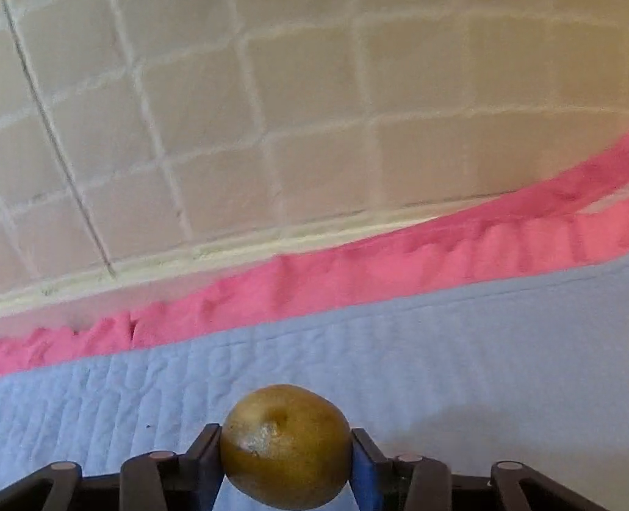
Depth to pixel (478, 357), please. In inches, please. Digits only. 10.1
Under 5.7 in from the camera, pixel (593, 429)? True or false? false
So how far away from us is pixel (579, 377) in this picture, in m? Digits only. 0.230
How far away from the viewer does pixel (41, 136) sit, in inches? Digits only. 11.6
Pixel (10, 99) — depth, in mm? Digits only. 274
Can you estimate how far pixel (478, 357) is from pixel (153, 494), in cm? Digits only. 22.6
